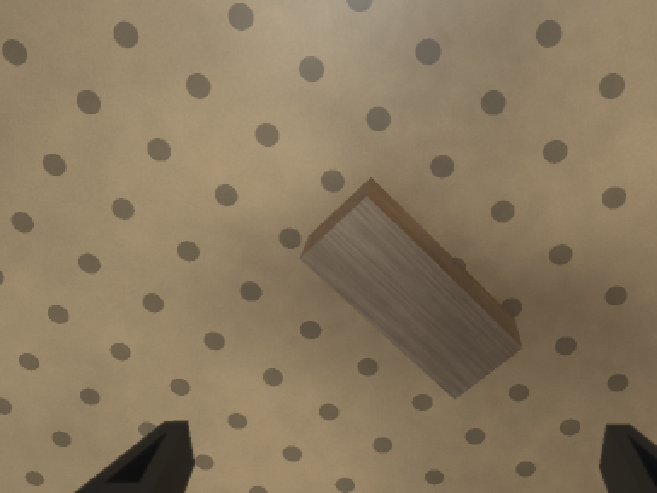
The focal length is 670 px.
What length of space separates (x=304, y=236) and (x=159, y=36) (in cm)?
8.7

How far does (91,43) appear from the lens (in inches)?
9.59

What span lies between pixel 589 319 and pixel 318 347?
111mm

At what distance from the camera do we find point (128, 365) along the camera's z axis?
0.295 meters

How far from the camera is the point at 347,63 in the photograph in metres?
0.235

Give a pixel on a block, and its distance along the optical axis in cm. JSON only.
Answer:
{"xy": [412, 290], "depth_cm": 24.1}

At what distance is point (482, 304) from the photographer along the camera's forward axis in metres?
0.243

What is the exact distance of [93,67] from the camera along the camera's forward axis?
247mm

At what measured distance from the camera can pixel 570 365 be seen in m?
0.270

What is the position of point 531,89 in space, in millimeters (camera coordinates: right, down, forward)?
(71, -55, 230)

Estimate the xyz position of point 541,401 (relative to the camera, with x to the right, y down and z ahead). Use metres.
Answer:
(0.091, 0.066, 0.278)

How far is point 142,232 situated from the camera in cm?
27.0

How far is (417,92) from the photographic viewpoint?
0.235 m
